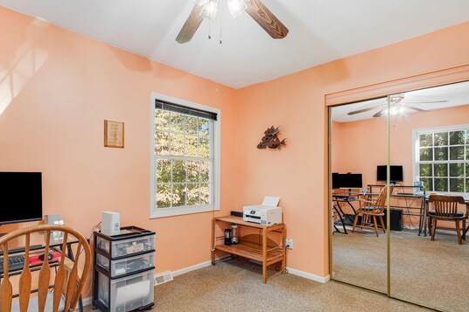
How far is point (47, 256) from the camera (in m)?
1.979
